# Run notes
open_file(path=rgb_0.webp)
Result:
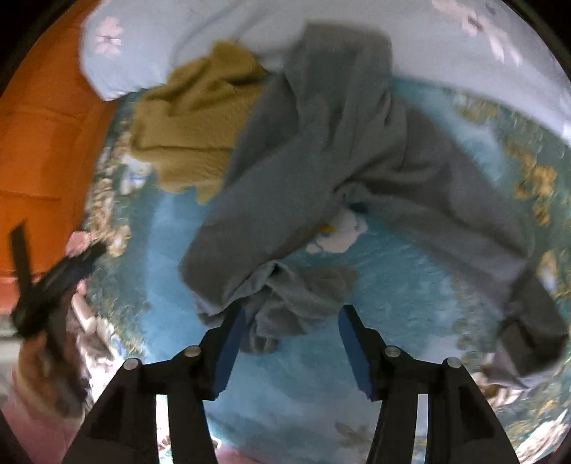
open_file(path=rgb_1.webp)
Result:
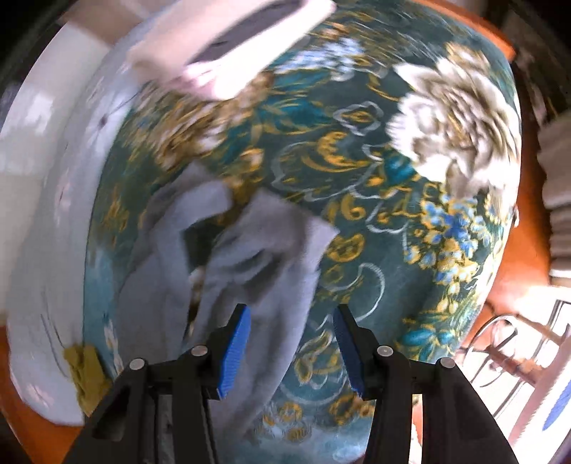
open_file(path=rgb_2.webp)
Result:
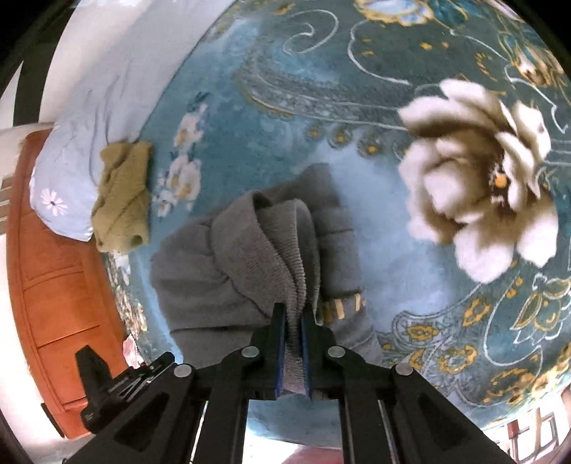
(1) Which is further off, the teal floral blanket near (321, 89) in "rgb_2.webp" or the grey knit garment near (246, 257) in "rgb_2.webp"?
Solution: the teal floral blanket
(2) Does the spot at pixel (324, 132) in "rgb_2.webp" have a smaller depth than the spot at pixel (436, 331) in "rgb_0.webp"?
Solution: yes
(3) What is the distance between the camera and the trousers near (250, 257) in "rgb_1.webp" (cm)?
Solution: 24.5 cm
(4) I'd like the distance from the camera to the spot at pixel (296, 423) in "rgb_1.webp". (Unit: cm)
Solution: 24.7 cm
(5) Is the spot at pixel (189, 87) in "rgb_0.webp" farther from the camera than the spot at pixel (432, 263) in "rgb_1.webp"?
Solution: yes
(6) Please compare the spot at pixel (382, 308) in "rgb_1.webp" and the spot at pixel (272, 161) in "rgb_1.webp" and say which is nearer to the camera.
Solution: the spot at pixel (382, 308) in "rgb_1.webp"
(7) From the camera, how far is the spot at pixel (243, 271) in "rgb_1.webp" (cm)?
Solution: 24.8 cm
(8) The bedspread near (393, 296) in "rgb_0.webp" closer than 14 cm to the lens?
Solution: no
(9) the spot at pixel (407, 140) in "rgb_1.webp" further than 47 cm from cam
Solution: no
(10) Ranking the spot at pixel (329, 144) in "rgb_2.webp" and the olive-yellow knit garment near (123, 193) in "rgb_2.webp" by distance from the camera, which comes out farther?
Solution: the olive-yellow knit garment near (123, 193) in "rgb_2.webp"
